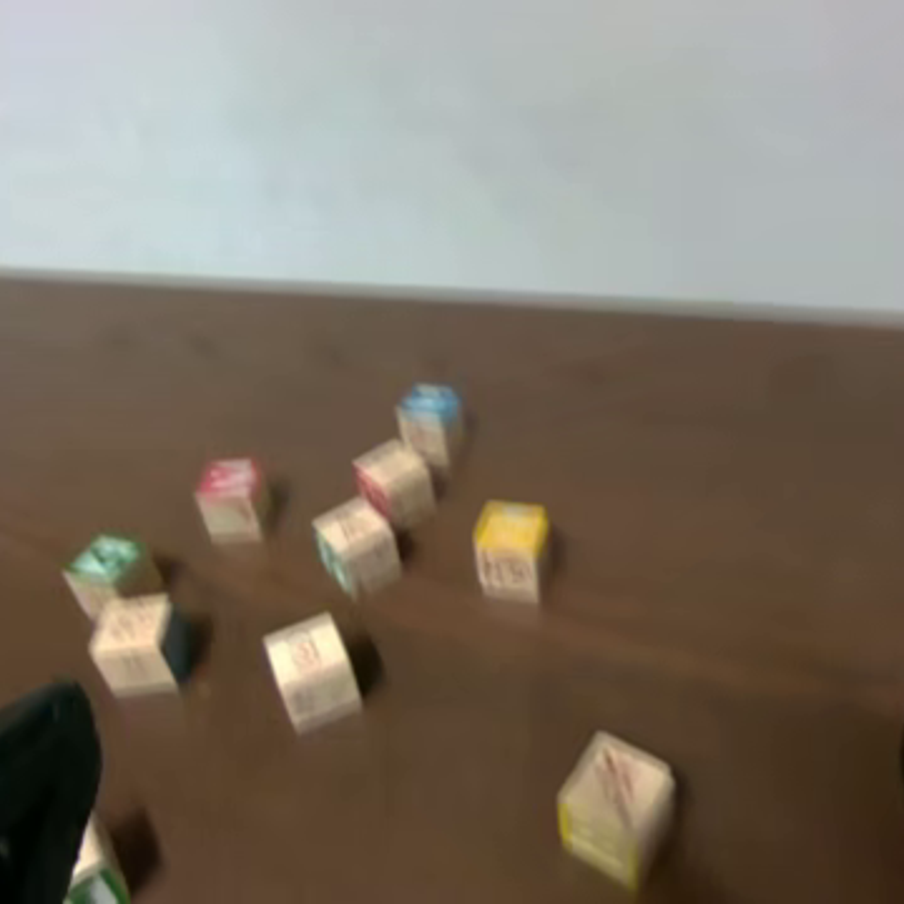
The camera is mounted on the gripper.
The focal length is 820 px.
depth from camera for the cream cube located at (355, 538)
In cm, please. 39.5 centimetres.
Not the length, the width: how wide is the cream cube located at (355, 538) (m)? 0.036 metres.
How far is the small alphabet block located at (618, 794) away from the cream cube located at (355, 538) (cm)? 17.5 centimetres.
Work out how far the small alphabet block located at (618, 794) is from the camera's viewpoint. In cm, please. 27.9 centimetres.
